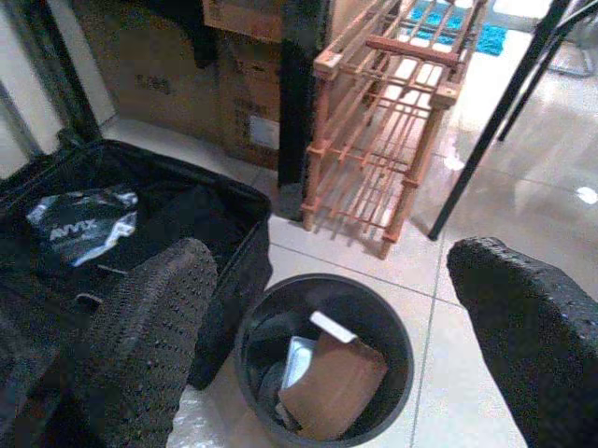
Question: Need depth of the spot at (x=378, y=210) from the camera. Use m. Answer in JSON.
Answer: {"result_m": 1.000}

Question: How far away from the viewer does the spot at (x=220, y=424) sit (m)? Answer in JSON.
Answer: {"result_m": 0.660}

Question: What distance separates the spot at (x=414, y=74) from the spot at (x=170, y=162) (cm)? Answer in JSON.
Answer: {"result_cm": 49.7}

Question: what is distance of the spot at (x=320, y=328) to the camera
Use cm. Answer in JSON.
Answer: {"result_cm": 68.1}

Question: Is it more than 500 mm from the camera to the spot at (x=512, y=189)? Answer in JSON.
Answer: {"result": true}

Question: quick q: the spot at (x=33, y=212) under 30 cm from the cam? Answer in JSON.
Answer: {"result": false}

